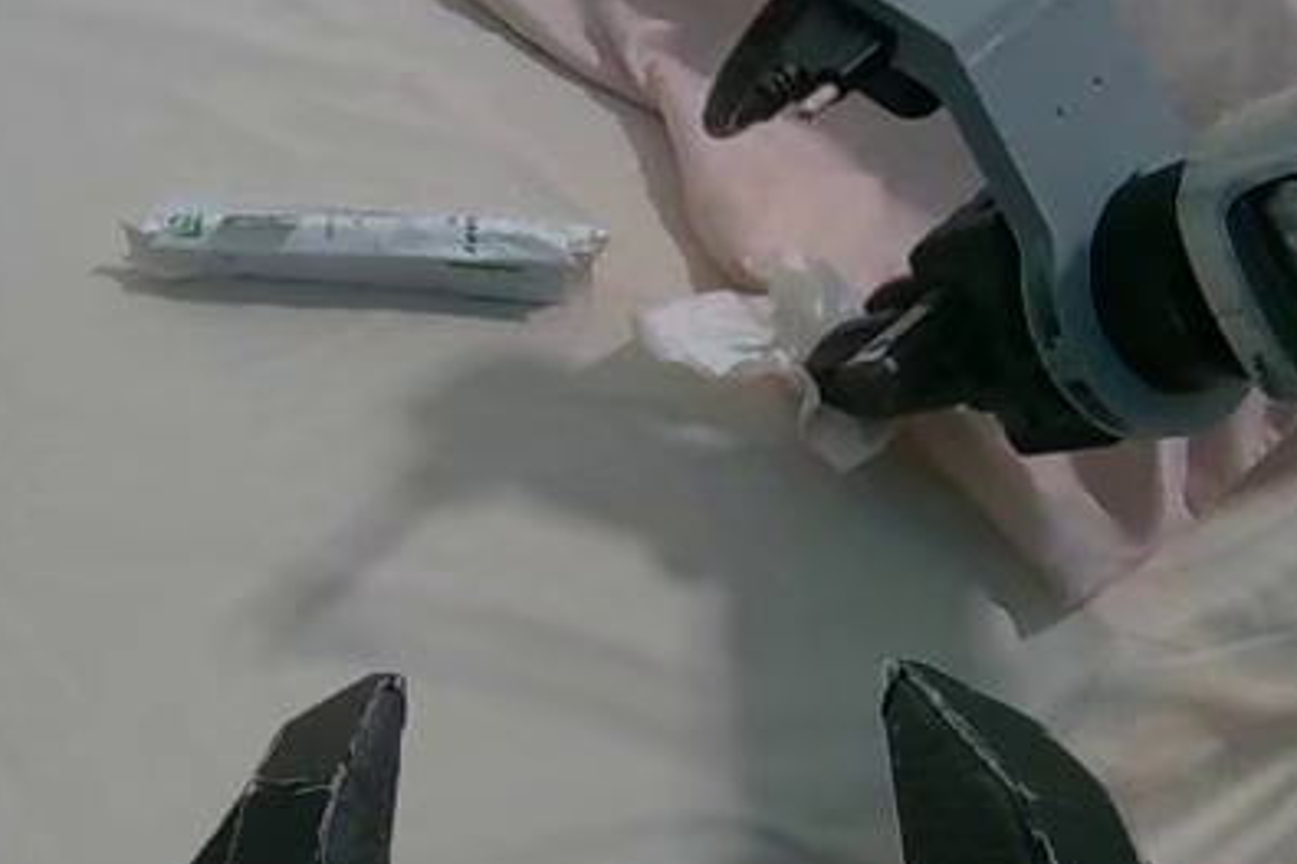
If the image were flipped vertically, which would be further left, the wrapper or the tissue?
the wrapper
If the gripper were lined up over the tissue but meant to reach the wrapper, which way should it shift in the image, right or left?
left
